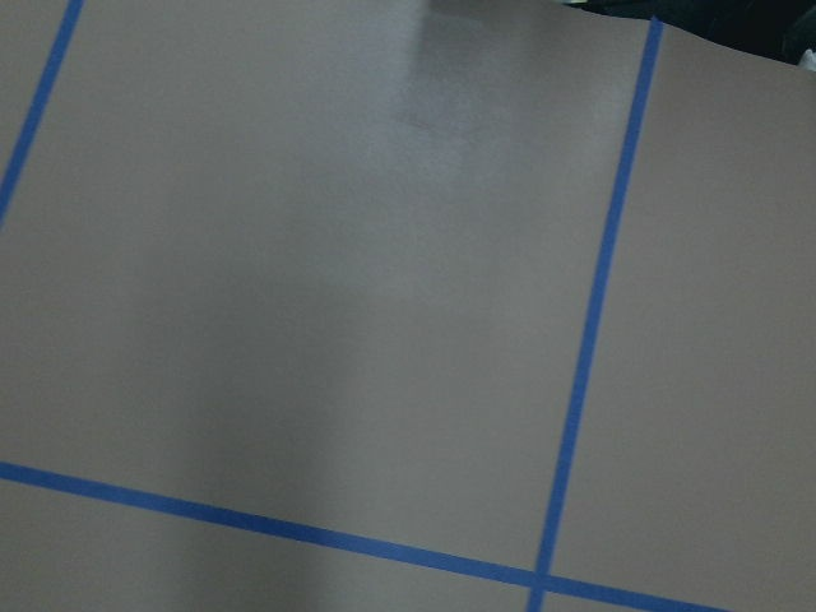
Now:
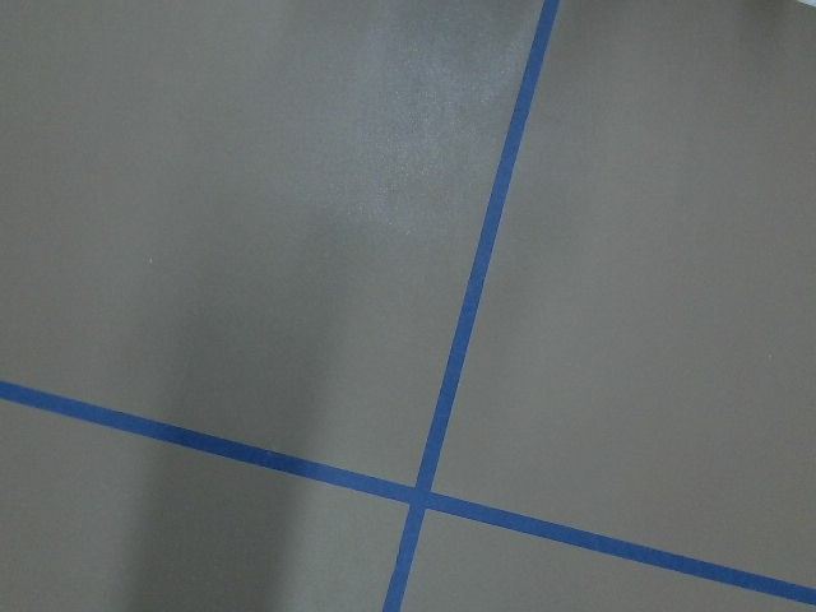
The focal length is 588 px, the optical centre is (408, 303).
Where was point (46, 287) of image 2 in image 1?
[140, 377]
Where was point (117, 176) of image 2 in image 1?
[204, 266]
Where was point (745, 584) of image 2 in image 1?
out of view
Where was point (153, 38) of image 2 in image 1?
[232, 130]
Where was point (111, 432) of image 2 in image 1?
[208, 517]
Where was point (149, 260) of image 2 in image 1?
[238, 347]
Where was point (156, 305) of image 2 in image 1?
[246, 390]
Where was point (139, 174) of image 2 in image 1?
[225, 263]
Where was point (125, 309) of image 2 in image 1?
[217, 395]
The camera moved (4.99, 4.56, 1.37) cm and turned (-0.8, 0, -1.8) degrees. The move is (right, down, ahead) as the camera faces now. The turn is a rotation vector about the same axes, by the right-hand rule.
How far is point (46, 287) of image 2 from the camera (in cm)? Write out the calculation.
Same point in image 1: (140, 377)
Lens distortion: small
Without the rotation = (140, 377) rotated by (0.8, 0, 1.8) degrees = (138, 360)
Shift in x = 138 - 46 = 92 px
Pixels from centre = 138 - 408 = -270 px
Depth = (focal length * move right - pixels from centre * move ahead) / shift = (588 * 4.99 - (-270) * 1.37) / 92 = (2934.12 - (-369.9)) / 92 = 3304.02 / 92 = 35.9 cm
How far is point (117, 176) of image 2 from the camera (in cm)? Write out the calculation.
Same point in image 1: (204, 266)
Lens distortion: small
Without the rotation = (204, 266) rotated by (0.8, 0, 1.8) degrees = (205, 251)
Shift in x = 205 - 117 = 88 px
Pixels from centre = 205 - 408 = -203 px
Depth = (focal length * move right - pixels from centre * move ahead) / shift = (588 * 4.99 - (-203) * 1.37) / 88 = (2934.12 - (-278.11)) / 88 = 3212.23 / 88 = 36.5 cm
